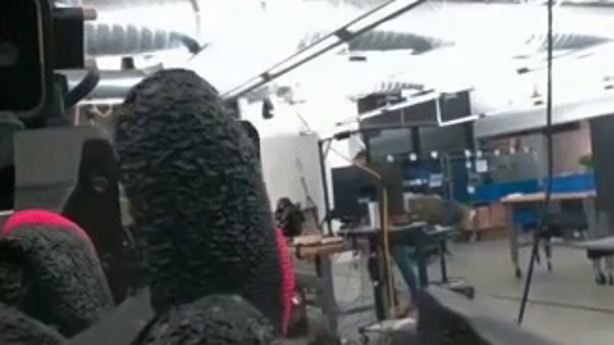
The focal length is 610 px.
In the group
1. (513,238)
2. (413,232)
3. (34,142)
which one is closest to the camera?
(34,142)

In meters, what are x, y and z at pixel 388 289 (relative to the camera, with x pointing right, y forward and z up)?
(0.648, 4.955, -0.945)

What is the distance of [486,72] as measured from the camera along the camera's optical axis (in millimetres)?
5937

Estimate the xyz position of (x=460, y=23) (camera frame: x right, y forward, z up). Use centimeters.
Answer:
(136.7, 576.5, 133.5)

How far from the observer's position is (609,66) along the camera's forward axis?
5658mm

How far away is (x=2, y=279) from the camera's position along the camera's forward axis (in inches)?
4.55

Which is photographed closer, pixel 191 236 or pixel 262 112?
pixel 191 236

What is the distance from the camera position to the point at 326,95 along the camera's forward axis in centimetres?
596.2

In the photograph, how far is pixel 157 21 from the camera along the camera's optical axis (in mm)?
4642

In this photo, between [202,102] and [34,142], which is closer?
[202,102]

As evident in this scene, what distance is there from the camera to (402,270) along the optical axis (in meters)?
5.004

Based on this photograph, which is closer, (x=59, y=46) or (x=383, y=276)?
(x=59, y=46)

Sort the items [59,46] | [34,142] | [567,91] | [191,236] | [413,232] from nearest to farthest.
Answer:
1. [191,236]
2. [34,142]
3. [59,46]
4. [413,232]
5. [567,91]

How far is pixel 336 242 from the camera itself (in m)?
5.421

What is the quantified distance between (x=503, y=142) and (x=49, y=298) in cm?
619.3

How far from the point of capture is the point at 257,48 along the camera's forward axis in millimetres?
5242

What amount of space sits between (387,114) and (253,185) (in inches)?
235.33

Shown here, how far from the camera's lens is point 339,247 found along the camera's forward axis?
538.5 cm

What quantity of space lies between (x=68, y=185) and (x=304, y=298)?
18.030 feet

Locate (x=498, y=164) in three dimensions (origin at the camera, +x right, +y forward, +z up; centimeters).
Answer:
(178.4, 597.9, 6.1)

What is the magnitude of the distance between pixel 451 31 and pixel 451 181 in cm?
138.7

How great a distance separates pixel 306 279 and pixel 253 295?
5.563 m

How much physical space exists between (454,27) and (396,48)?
1.770ft
